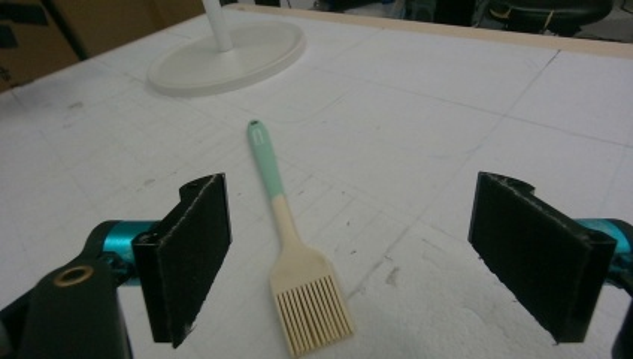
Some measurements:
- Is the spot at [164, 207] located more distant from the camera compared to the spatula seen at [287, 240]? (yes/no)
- yes
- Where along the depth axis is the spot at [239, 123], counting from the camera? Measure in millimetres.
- The spot at [239, 123] sits about 295 millimetres away.
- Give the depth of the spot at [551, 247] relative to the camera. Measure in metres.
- 0.068 metres, roughly.
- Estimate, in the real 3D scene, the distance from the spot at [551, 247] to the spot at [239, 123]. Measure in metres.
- That's roughly 0.265 metres.
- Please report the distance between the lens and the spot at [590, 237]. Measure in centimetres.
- 6.1 centimetres or so.
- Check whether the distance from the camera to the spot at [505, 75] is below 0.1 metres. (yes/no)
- no
